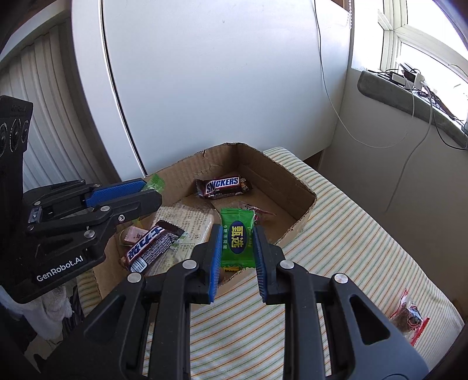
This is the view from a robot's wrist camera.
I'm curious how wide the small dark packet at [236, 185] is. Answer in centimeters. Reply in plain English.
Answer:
That'd be about 2.8cm.
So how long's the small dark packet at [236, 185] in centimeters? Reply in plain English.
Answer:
close to 8.2cm
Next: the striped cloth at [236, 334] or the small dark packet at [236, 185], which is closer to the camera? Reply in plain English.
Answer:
The striped cloth is closer.
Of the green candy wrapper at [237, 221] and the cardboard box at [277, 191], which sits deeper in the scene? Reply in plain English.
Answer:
The cardboard box, I'd say.
